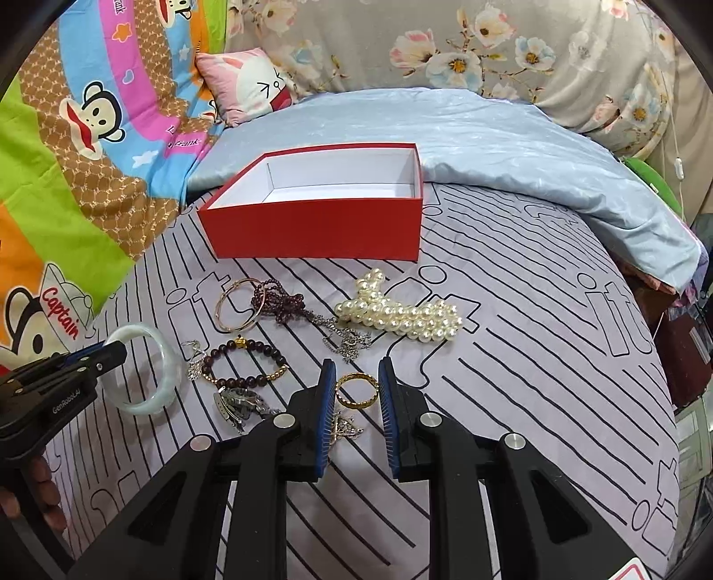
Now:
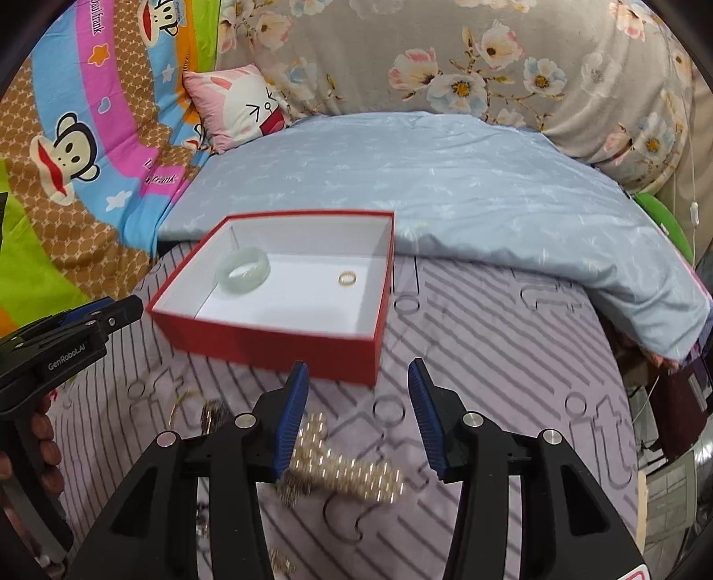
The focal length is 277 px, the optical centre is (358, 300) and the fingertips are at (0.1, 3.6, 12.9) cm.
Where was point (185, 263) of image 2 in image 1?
[231, 184]
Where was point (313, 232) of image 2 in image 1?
[345, 163]
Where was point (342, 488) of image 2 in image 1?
[405, 327]
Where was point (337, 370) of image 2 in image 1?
[384, 244]
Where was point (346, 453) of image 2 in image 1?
[402, 302]
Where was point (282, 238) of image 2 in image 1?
[315, 171]
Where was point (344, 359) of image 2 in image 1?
[393, 224]
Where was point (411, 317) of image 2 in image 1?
[437, 217]
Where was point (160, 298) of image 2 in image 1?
[212, 204]
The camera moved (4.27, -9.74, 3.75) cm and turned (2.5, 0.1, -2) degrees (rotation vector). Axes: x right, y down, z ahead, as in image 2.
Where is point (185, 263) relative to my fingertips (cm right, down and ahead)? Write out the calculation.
Same point in image 1: (231, 184)
Lens distortion: too large to triangulate
Depth by eye ~ 27.2 cm
Right of the camera ~ -19.9 cm
Down from the camera ~ -4.2 cm
Offset = (right, down, depth) - fingertips = (-19.9, -4.2, 27.2) - (0.1, 3.6, 12.9) = (-20.0, -7.8, 14.3) cm
If I closed now, would that point be between the fingertips? no
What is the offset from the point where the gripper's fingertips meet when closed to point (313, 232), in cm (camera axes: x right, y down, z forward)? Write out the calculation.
Same point in image 1: (345, 163)
Lens distortion: too large to triangulate
Depth by eye ~ 33.7 cm
Right of the camera = (x - centre x) * depth / focal length = (313 - 358) * 33.7 / 277 = -5.5 cm
Down from the camera = (y - centre y) * depth / focal length = (232 - 300) * 33.7 / 277 = -8.3 cm
Offset = (right, down, depth) - fingertips = (-5.5, -8.3, 33.7) - (0.1, 3.6, 12.9) = (-5.6, -11.9, 20.8) cm
If I closed now, would that point be between the fingertips? no
